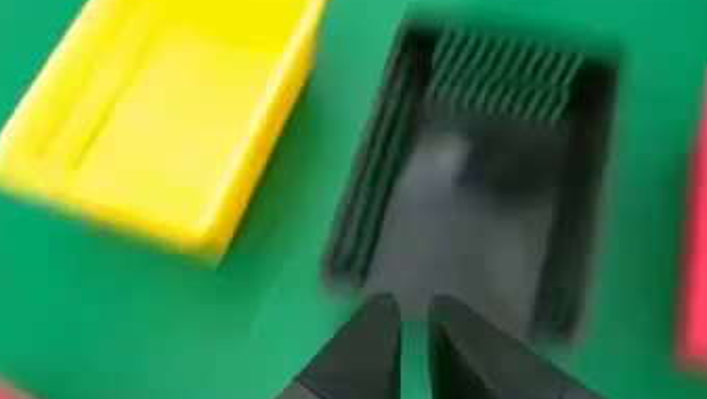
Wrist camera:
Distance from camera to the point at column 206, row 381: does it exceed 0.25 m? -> yes
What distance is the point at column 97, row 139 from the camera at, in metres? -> 0.370 m
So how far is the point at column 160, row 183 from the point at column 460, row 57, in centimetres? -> 17.2 cm
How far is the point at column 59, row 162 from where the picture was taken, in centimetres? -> 34.6 cm
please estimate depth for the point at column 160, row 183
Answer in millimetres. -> 361 mm
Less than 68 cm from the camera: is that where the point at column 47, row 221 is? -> yes
